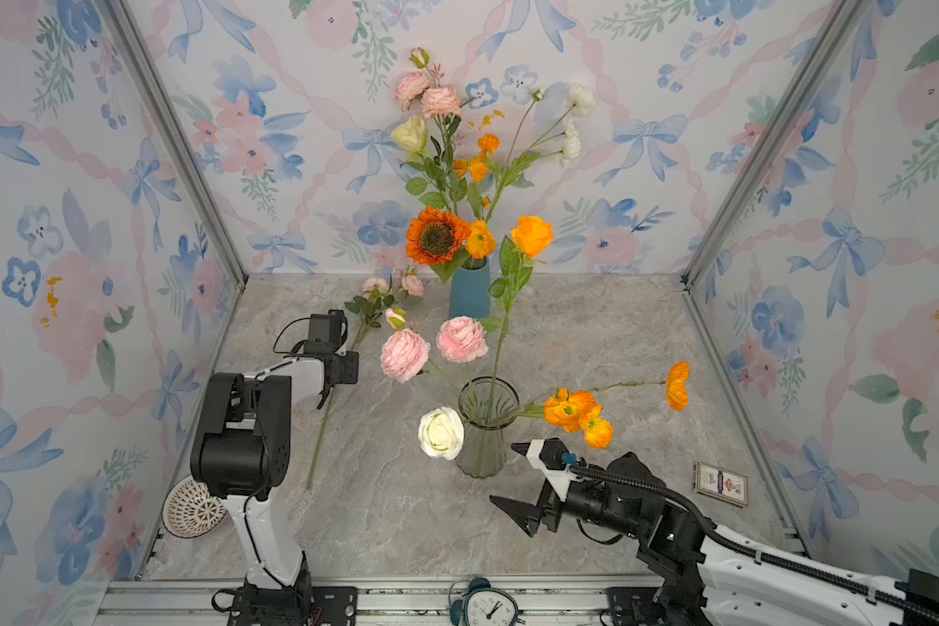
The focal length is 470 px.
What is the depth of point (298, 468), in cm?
91.5
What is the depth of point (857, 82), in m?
0.780
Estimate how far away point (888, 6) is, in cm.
72.5
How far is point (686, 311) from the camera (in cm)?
117.7
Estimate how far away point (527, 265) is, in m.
0.739
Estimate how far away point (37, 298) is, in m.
0.621
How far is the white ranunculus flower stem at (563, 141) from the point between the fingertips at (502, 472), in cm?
58.7
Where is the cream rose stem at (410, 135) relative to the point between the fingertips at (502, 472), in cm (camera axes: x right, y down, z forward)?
-15.1, -56.9, 10.5
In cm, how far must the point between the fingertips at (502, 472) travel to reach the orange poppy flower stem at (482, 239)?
36.4
